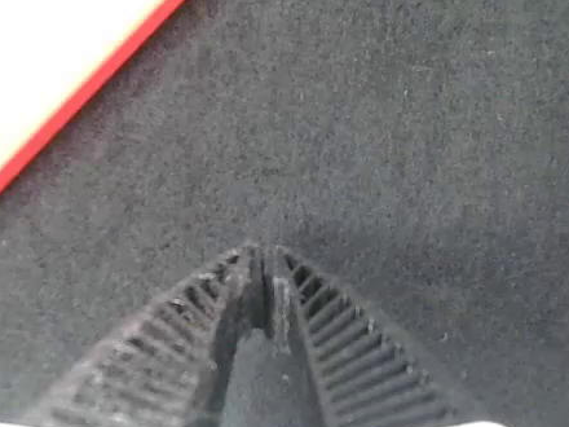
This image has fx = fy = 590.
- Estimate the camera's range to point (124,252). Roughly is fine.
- 14 centimeters.
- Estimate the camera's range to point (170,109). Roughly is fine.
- 14 centimeters.
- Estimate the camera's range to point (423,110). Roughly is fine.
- 14 centimeters.
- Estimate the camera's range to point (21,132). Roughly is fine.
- 13 centimeters.
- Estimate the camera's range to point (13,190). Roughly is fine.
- 14 centimeters.
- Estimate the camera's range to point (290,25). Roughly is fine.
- 14 centimeters.
